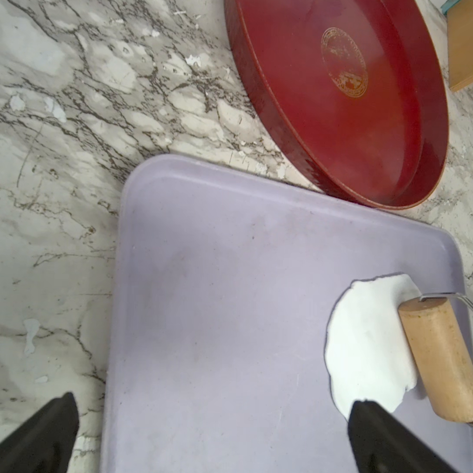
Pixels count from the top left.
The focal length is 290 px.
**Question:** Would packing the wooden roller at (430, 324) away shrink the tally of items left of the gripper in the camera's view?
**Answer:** no

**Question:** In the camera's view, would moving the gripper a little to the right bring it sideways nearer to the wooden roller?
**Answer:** yes

